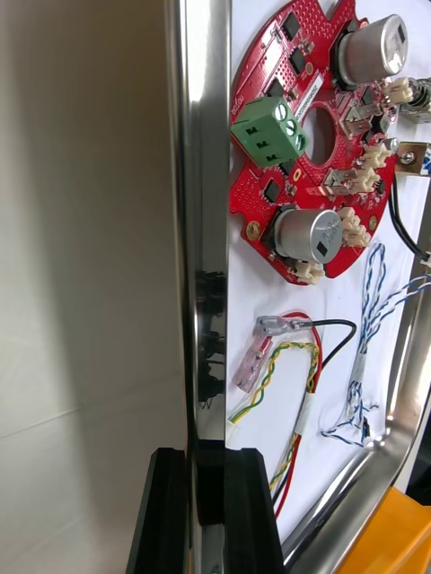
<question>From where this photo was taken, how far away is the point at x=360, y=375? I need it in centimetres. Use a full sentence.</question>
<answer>Seen from the camera, the point at x=360, y=375 lies at a depth of 28.5 cm.</answer>
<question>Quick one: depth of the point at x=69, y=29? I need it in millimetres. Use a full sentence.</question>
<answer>Seen from the camera, the point at x=69, y=29 lies at a depth of 101 mm.</answer>
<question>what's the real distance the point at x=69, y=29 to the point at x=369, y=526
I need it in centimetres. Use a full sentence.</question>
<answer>A string stretched from the point at x=69, y=29 to the point at x=369, y=526 would measure 36.2 cm.</answer>
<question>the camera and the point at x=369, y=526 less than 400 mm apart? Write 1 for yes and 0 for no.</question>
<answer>1</answer>
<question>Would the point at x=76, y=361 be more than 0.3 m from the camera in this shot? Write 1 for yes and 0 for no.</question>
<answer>0</answer>
